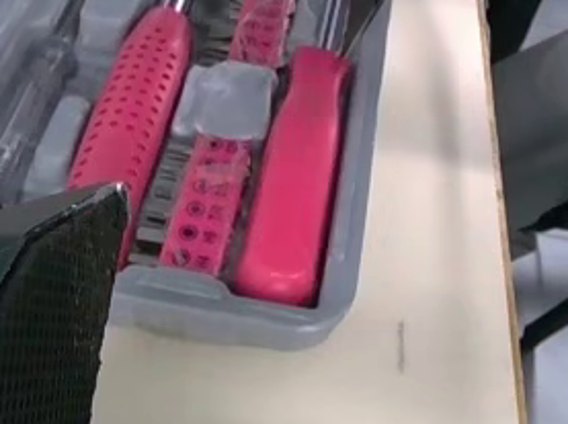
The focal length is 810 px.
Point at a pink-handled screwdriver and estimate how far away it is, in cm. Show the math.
Location: (126, 138)
Endpoints: (103, 86), (173, 109)
Size in the image = sqrt((173 - 103)^2 + (109 - 86)^2) = 74 px
Physical size: about 2.2 cm
Depth = focal length * physical size / size in the image = 810 * 2.2 / 74 = 24.1 cm
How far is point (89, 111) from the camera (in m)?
0.24
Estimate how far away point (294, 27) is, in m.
0.27
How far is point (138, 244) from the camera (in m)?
0.21
